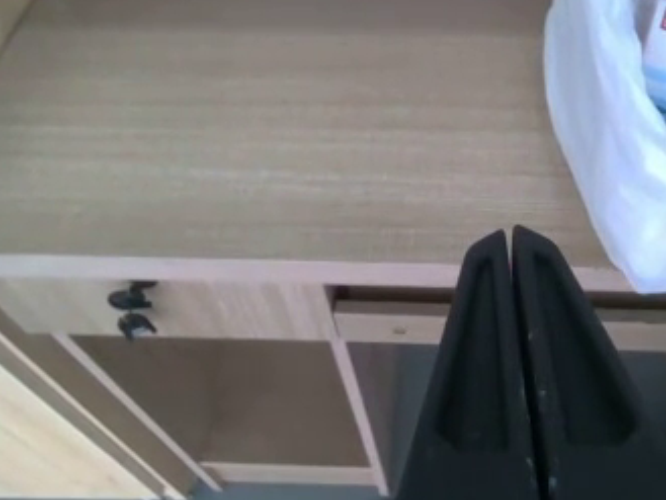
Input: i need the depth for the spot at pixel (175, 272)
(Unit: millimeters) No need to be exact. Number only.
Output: 508
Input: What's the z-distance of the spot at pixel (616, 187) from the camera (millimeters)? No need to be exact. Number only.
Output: 396
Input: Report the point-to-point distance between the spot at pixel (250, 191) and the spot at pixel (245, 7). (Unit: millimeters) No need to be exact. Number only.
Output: 241
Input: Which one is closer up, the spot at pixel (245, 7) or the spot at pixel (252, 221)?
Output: spot at pixel (252, 221)
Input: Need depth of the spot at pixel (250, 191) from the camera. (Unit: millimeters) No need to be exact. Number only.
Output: 530
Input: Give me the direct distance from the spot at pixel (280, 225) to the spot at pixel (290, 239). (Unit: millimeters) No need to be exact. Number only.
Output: 16
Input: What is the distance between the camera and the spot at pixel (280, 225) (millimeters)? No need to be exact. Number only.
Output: 506
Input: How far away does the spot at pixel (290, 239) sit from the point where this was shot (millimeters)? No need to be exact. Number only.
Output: 497
